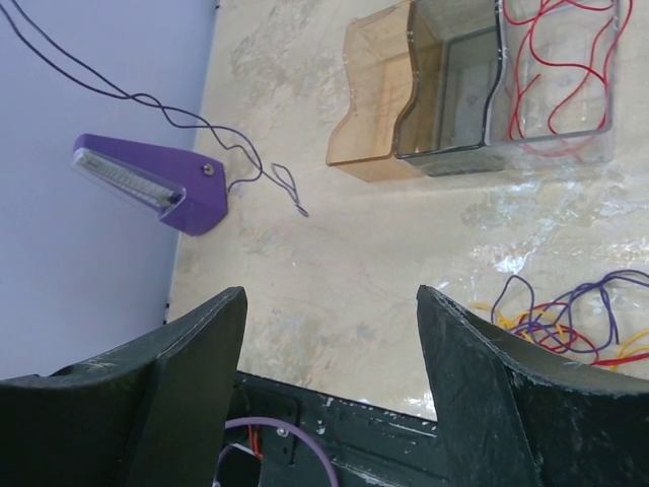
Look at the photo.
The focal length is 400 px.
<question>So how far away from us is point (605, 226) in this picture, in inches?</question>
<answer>It's about 11.7 in away.</answer>
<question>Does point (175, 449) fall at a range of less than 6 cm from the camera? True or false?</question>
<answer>False</answer>
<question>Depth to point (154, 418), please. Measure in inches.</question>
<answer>The camera is 2.9 in from point (154, 418).</answer>
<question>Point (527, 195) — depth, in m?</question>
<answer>I'd say 0.337 m.</answer>
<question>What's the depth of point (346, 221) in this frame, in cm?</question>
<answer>Estimated at 45.9 cm.</answer>
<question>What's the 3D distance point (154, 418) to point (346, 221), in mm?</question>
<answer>I get 393 mm.</answer>
